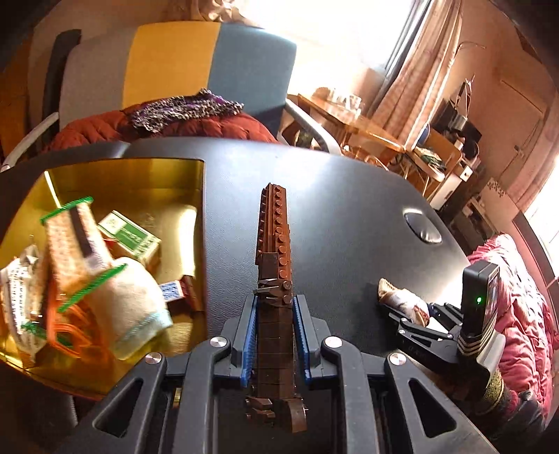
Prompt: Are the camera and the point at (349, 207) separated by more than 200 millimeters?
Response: Yes.

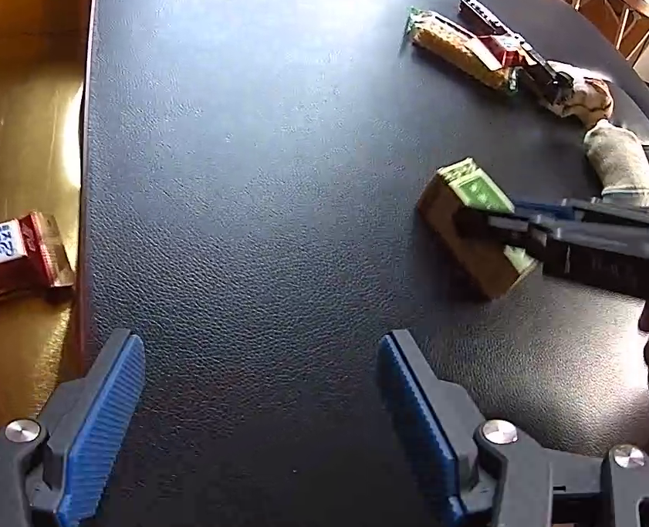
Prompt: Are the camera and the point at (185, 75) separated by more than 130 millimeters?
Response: Yes.

